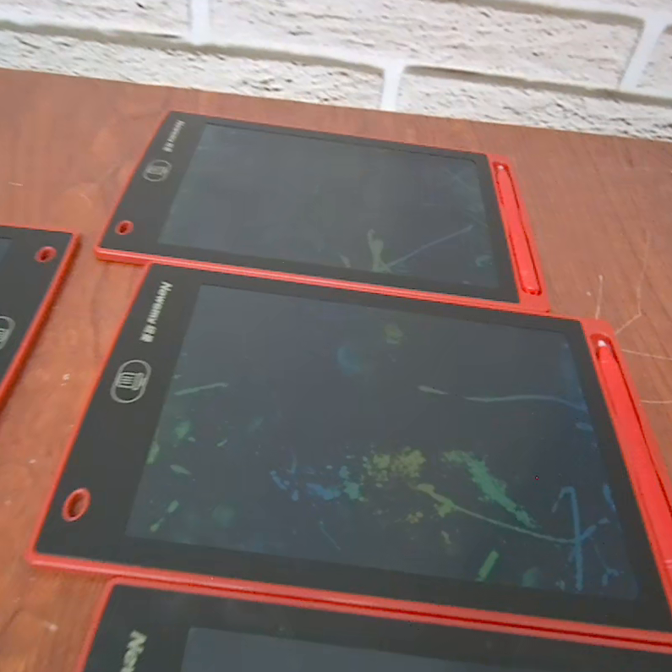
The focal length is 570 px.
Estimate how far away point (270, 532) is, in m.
0.18
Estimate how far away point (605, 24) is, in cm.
37.8
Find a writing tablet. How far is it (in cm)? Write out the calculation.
Location: (341, 444)
Opposite edges: (85, 414), (665, 484)
Span in the image = sqrt((665 - 85)**2 + (484 - 414)**2) = 584 px
Actual span ~ 21.8 cm
Depth = focal length * actual span / span in the image = 570 * 21.8 / 584 = 21.3 cm
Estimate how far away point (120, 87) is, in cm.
36.9
